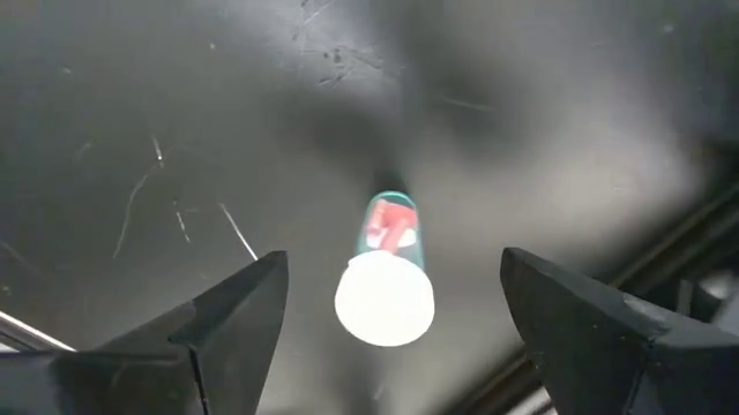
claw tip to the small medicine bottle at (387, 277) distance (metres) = 0.007
